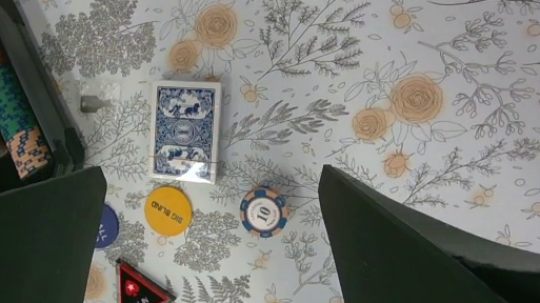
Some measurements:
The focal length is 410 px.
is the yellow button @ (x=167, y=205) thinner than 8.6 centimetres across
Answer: Yes
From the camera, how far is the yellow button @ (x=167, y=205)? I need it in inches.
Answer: About 15.5 inches
